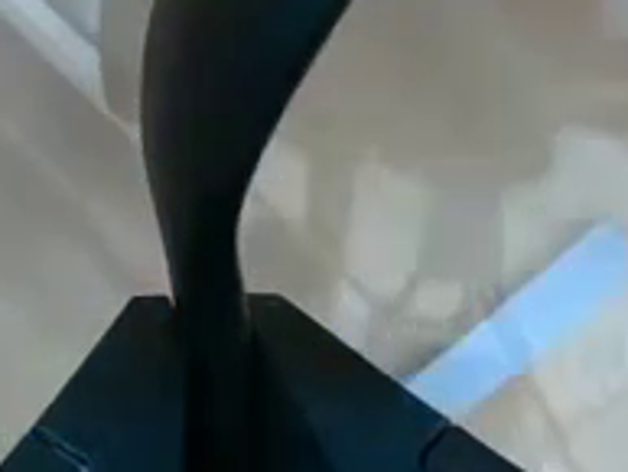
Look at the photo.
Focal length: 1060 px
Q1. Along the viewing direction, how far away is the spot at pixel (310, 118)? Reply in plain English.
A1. The distance between the camera and the spot at pixel (310, 118) comes out to 0.156 metres.

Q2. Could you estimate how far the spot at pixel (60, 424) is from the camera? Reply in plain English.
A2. The distance between the lens and the spot at pixel (60, 424) is 0.076 metres.

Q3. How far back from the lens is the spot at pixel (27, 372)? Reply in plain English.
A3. The camera is separated from the spot at pixel (27, 372) by 0.176 metres.

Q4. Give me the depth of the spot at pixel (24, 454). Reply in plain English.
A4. The distance between the camera and the spot at pixel (24, 454) comes out to 0.071 metres.

